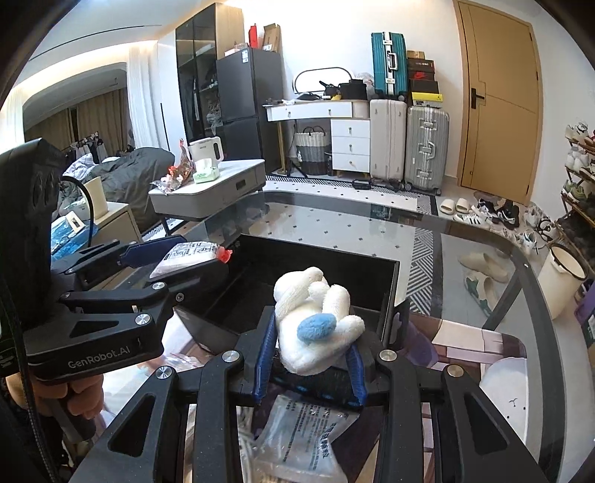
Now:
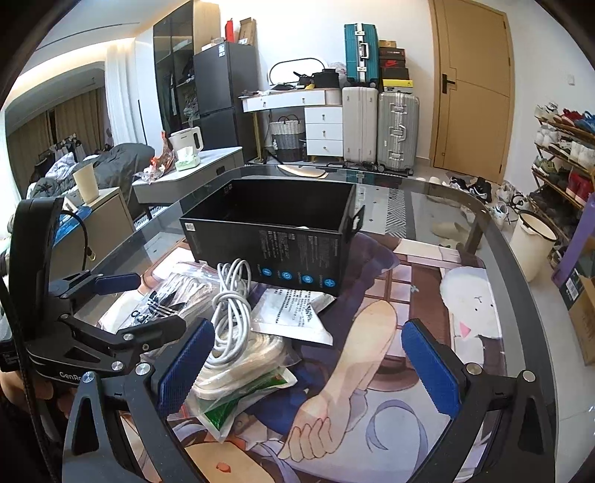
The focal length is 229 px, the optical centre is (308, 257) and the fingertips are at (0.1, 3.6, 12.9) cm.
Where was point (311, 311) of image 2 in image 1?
[328, 446]
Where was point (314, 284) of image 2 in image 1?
[335, 401]
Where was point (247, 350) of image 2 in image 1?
out of view
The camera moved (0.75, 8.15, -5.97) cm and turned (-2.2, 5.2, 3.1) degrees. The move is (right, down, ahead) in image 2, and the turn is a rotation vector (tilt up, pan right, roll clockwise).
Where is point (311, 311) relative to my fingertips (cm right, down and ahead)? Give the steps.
Match in image 1: (328, 446)
Lens distortion: too large to triangulate
Depth by eye ≈ 18.2 cm
Right of the camera = (x - centre x) × depth / focal length = (311 - 308) × 18.2 / 229 = 0.2 cm
Down from the camera = (y - centre y) × depth / focal length = (311 - 257) × 18.2 / 229 = 4.3 cm
Offset = (right, down, depth) - fingertips = (0.2, 4.3, 18.2) - (0.1, 3.6, 12.9) = (0.1, 0.7, 5.3) cm
Would the fingertips close on that exact spot? no
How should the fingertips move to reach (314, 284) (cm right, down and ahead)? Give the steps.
Match in image 1: (335, 401)
Lens distortion: too large to triangulate
Depth by eye ≈ 22.0 cm
Right of the camera = (x - centre x) × depth / focal length = (314 - 308) × 22.0 / 229 = 0.6 cm
Down from the camera = (y - centre y) × depth / focal length = (284 - 257) × 22.0 / 229 = 2.6 cm
Offset = (right, down, depth) - fingertips = (0.6, 2.6, 22.0) - (0.1, 3.6, 12.9) = (0.5, -1.0, 9.1) cm
Would the fingertips close on that exact spot? no
